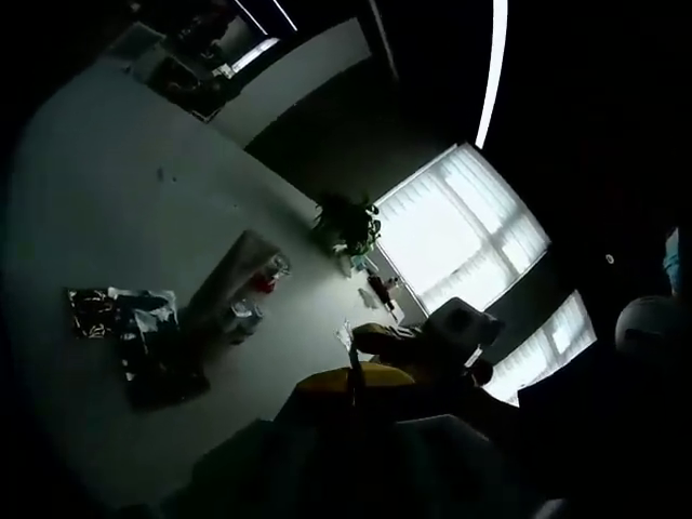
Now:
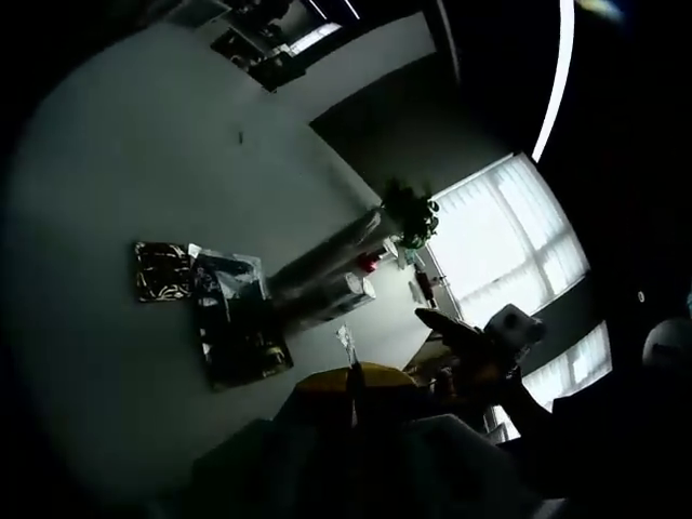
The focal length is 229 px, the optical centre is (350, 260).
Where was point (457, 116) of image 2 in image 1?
[397, 116]
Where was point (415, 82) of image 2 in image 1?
[353, 88]
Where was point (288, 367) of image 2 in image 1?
[206, 388]
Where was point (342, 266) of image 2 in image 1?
[237, 291]
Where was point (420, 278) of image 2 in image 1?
[373, 282]
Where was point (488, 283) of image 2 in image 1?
[447, 276]
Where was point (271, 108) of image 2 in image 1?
[198, 136]
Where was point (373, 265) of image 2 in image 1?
[273, 285]
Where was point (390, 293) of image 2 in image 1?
[333, 304]
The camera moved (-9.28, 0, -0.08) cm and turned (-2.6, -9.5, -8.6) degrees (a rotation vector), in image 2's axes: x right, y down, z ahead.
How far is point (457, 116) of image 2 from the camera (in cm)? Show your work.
Match in image 1: (397, 116)
Lens distortion: too large to triangulate
Estimated depth ≈ 243.1 cm
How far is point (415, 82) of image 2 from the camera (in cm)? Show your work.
Match in image 1: (353, 88)
Lens distortion: too large to triangulate
Estimated depth ≈ 239.0 cm
